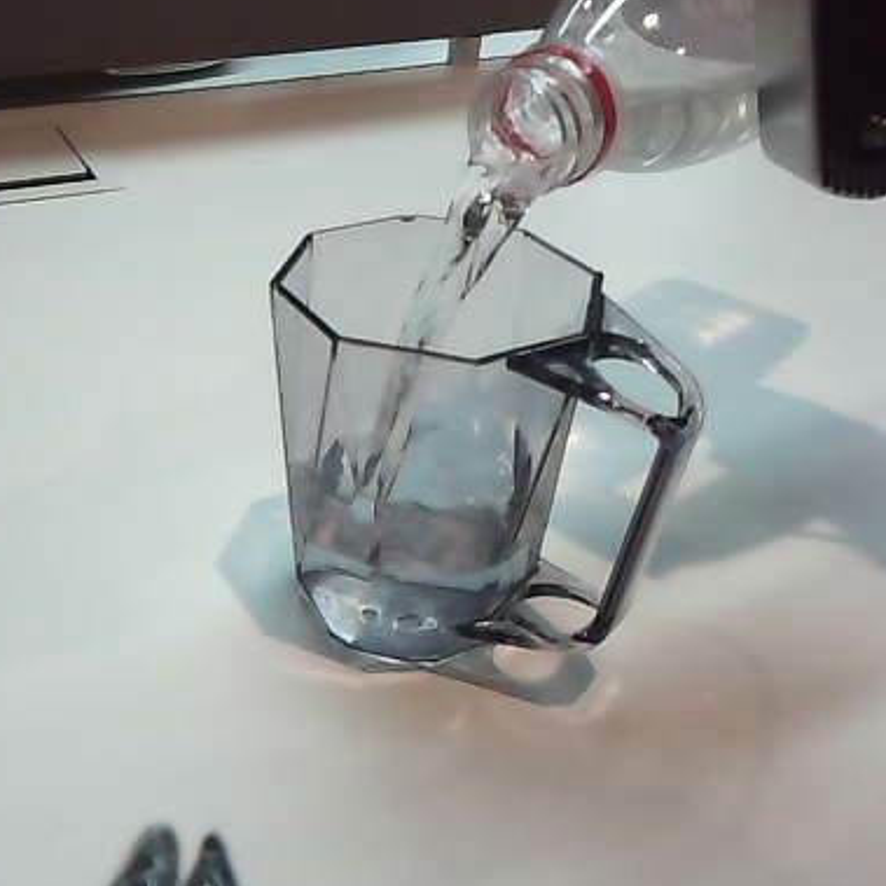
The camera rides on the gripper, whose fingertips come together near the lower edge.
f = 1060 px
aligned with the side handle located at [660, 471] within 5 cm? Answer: no
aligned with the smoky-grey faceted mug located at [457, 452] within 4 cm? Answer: no
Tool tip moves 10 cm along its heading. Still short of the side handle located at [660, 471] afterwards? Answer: yes
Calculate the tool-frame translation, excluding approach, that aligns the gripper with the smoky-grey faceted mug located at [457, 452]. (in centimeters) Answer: right: 4.8 cm; down: 4.3 cm
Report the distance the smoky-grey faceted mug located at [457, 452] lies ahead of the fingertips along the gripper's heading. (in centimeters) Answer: approximately 15.5 cm
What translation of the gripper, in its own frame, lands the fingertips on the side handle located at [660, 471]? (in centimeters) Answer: right: 9.1 cm; down: 3.9 cm; forward: 14.1 cm
